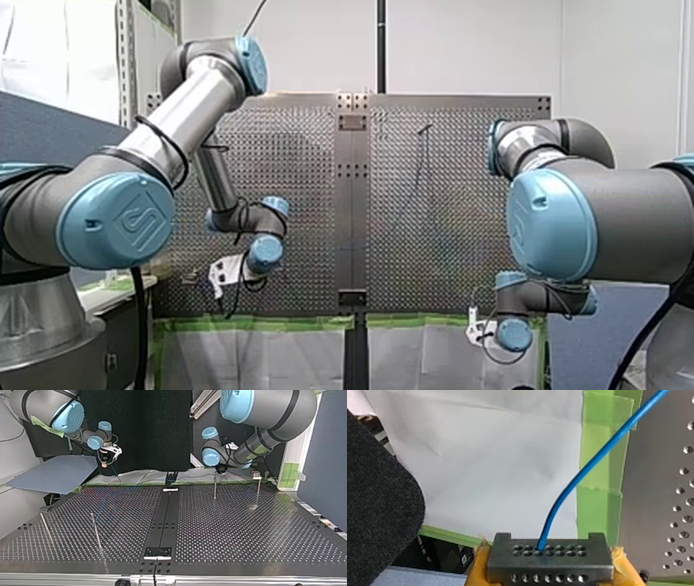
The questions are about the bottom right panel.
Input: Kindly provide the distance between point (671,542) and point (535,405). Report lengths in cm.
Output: 18.1 cm.
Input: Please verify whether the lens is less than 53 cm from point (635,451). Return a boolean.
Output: True
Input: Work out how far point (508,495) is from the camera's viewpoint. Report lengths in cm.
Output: 38.7 cm.
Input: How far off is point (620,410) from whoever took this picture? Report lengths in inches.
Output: 10.6 in.
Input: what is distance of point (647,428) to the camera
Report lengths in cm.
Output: 26.8 cm.
